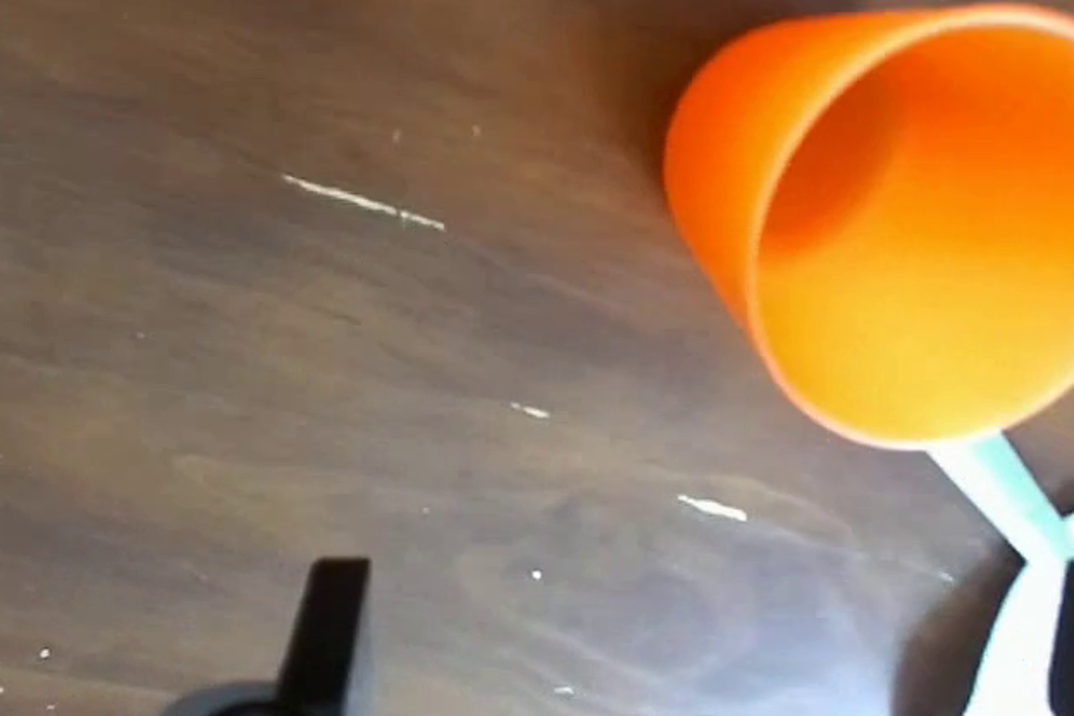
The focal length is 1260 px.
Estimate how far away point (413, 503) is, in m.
0.314
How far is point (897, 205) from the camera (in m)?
0.285
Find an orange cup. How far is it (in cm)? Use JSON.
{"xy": [961, 228], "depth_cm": 27.4}
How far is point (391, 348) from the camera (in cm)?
29.6
